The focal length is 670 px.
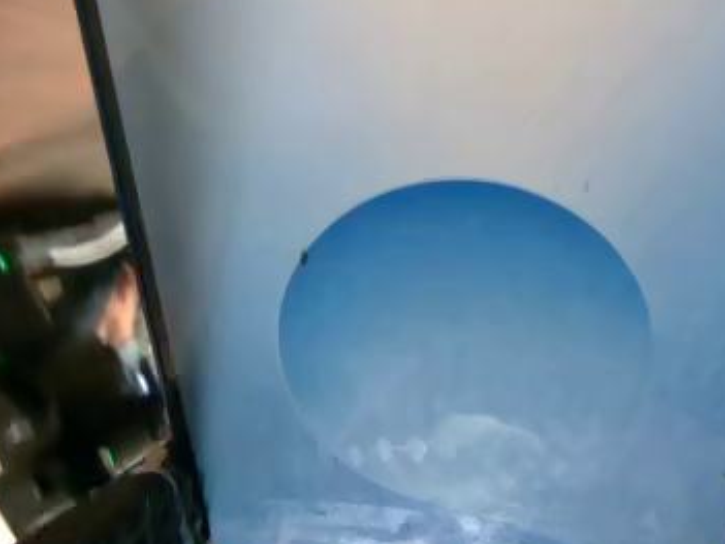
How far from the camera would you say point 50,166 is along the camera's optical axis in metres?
0.47

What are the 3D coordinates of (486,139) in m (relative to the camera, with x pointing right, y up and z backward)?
(0.014, 0.014, -0.071)

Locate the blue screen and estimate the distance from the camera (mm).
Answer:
(471, 292), 79 mm

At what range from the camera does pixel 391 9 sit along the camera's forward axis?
0.223 feet

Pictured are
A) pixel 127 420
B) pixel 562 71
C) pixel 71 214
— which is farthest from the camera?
pixel 71 214

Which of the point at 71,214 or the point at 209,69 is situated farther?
the point at 71,214

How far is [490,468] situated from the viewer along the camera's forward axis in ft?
0.29

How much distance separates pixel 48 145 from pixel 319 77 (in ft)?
1.32

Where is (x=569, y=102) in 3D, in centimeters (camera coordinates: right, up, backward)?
(2.2, 1.8, -6.8)

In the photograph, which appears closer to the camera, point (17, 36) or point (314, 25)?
point (314, 25)

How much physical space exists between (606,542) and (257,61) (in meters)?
0.08

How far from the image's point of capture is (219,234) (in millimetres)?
82

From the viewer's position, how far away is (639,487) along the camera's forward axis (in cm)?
8.6

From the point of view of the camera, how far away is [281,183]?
0.256ft

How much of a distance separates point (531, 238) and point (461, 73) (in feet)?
0.07

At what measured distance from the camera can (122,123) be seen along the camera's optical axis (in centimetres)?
7.9

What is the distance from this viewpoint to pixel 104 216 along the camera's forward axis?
541mm

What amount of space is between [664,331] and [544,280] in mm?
16
